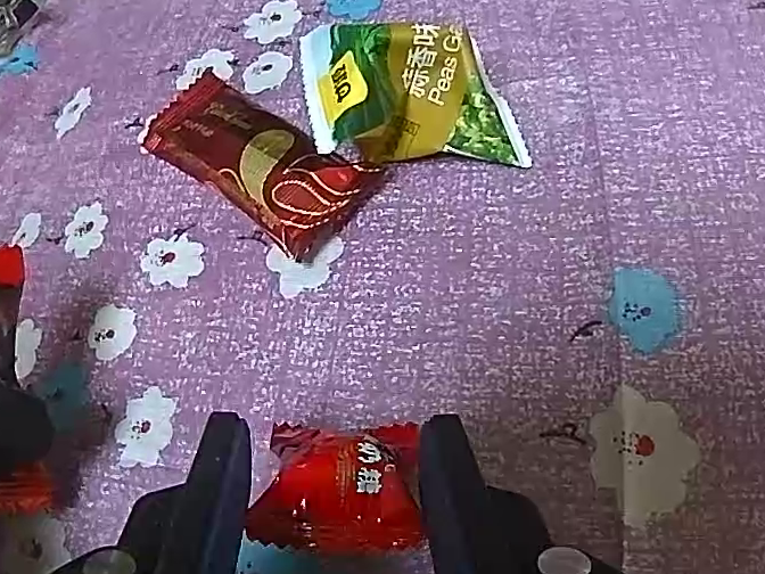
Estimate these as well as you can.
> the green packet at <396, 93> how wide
3.4 cm
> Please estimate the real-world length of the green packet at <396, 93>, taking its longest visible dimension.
5.0 cm
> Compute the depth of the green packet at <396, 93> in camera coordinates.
17.0 cm
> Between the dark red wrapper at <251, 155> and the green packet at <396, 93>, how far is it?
4.7 cm
